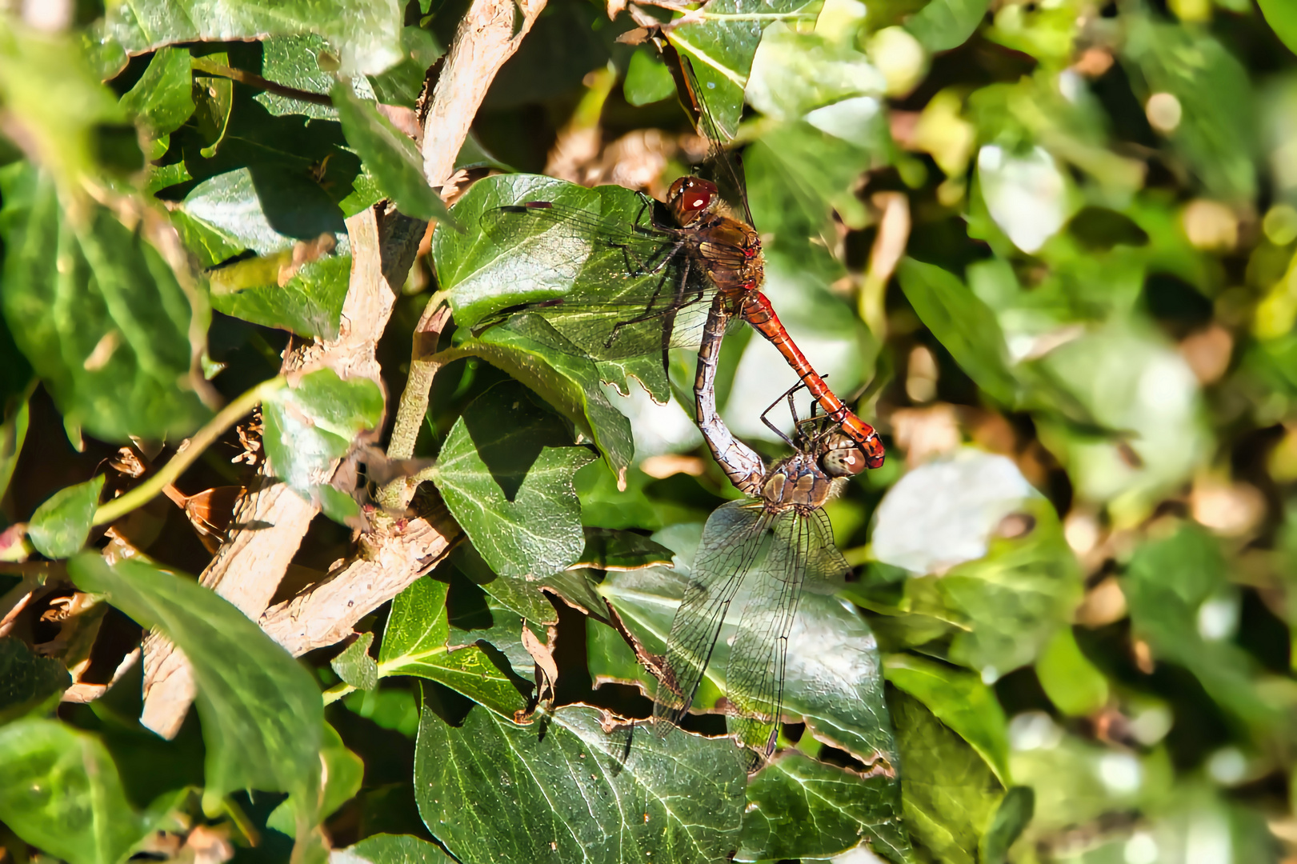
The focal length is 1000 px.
1. Seen from the camera, which is farther off, the point at (318, 351) or the mating dragonfly pair seen at (666, 315)?
The mating dragonfly pair seen at (666, 315)
2. What's the 3D distance the mating dragonfly pair seen at (666, 315) to the green leaf seen at (576, 792)?
~6.4 centimeters
3. farther from camera: the point at (972, 279) or the green leaf seen at (576, 792)?
The point at (972, 279)
4. What's the distance between the point at (836, 681) and the point at (972, 279)?
~8.2 centimeters
5. depth from camera for the point at (836, 681)
~13.8 centimeters
6. the depth at the point at (1006, 213)?
~17.7 centimeters
7. Please determine how far apart the point at (1006, 213) and the point at (318, 351) are.
~12.7 centimeters
